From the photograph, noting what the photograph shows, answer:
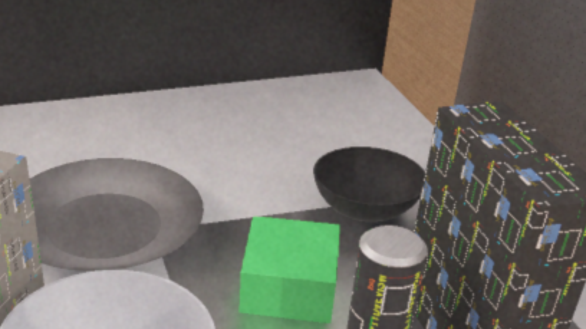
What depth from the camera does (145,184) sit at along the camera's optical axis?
0.925 metres

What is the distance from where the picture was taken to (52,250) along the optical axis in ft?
2.654

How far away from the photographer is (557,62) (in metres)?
1.132

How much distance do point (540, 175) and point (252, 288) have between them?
275 mm

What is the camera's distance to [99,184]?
3.029ft

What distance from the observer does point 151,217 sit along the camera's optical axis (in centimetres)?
88.0

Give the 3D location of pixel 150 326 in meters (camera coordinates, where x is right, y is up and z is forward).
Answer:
(-0.130, -0.148, 0.709)

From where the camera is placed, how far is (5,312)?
67.9 cm

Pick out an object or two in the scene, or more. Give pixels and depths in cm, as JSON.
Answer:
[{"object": "box", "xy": [290, 269], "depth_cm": 74.3}]

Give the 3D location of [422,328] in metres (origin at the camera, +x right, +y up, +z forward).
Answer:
(0.121, -0.155, 0.762)

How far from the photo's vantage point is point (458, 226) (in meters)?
0.681

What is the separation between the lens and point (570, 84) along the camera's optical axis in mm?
1111
